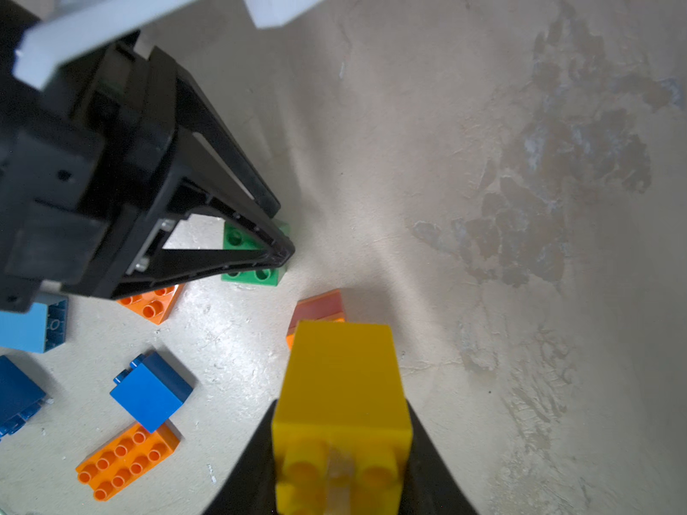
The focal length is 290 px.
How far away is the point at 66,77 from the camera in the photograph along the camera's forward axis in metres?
0.076

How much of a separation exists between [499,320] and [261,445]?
0.202m

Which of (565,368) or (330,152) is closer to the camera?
(330,152)

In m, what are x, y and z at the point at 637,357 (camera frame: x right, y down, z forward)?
(0.232, 0.074, 0.234)

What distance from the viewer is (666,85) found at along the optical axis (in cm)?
20.5

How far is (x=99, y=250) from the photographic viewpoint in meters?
0.098

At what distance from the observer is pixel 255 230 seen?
142 millimetres

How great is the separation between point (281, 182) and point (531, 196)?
17.6 cm

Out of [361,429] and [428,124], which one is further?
[428,124]

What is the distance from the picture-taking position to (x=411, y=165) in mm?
200

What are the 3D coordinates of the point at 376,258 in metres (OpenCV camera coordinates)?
(0.024, 0.001, 0.208)

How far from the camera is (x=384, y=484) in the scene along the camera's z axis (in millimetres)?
74

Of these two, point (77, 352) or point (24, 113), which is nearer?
point (24, 113)

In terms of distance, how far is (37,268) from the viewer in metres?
0.084

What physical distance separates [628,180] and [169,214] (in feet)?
0.958

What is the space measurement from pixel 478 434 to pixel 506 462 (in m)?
0.035

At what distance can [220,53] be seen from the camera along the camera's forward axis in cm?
18.2
